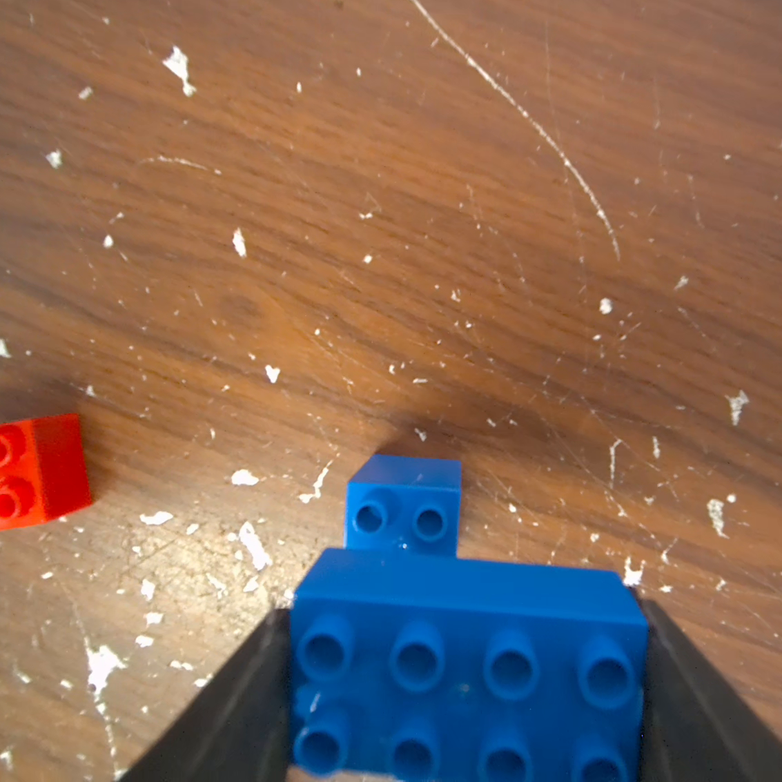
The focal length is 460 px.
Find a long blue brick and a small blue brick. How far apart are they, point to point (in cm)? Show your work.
Long blue brick: at (468, 669), depth ~ 7.7 cm
Small blue brick: at (406, 504), depth ~ 12.6 cm
Difference across the image ~ 1.9 cm
Depth difference = 12.6 - 7.7 = 4.9 cm
Distance = sqrt(difference across the image**2 + depth difference**2) = sqrt(1.9**2 + 4.9**2) = 5.3 cm
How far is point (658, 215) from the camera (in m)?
0.163
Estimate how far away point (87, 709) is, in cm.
16.7
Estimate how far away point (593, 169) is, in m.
0.163
